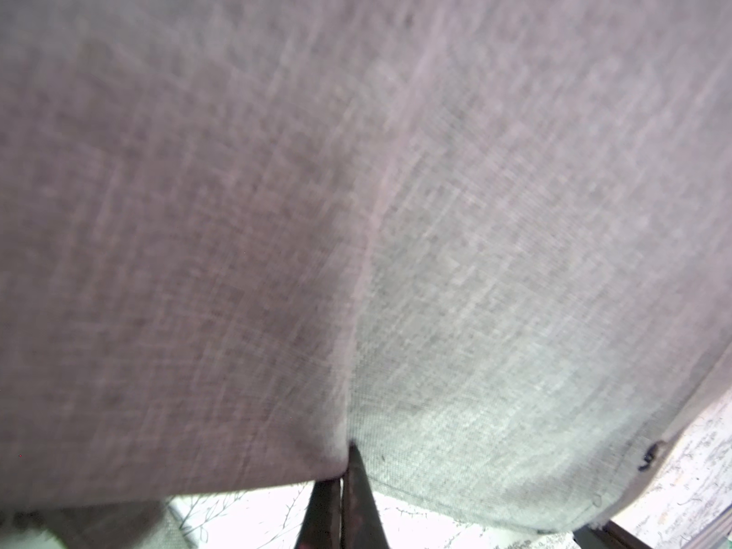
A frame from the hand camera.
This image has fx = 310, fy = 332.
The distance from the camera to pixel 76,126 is 4.9 cm.
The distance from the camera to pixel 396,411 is 9.7 cm.
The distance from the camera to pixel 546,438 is 11.4 cm.
